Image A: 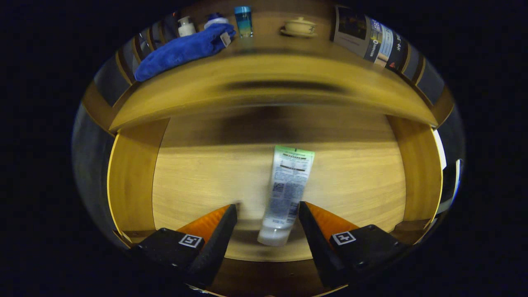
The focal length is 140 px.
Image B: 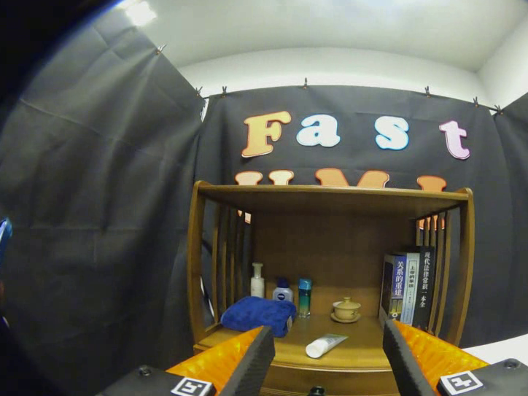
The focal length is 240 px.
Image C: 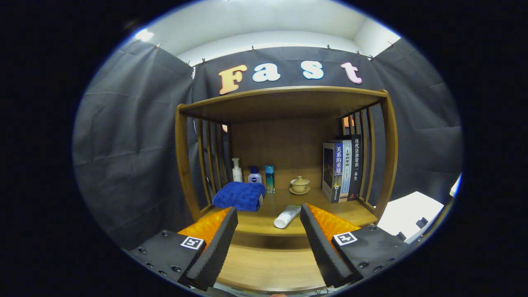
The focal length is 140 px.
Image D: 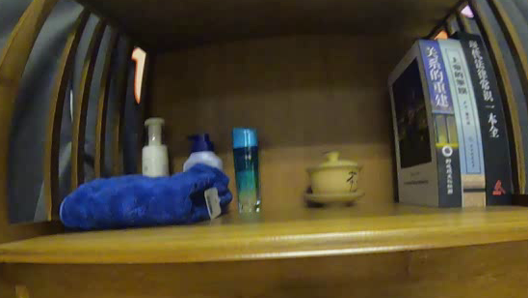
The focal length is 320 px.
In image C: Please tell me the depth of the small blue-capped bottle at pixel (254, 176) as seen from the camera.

Approx. 595 mm

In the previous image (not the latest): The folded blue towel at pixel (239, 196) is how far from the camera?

Approx. 448 mm

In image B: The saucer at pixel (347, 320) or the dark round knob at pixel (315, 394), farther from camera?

The saucer

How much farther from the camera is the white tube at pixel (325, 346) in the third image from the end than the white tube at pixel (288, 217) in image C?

62 mm

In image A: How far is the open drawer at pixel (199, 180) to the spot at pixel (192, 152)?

Approx. 57 mm

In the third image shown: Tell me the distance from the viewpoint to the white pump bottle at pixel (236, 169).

Approx. 613 mm

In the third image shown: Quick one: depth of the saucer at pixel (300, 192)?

Approx. 536 mm

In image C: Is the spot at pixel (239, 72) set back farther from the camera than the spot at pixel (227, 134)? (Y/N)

Y

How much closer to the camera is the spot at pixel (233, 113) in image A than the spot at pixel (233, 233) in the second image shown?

452 mm

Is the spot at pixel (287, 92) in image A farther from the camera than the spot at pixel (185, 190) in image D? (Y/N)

N

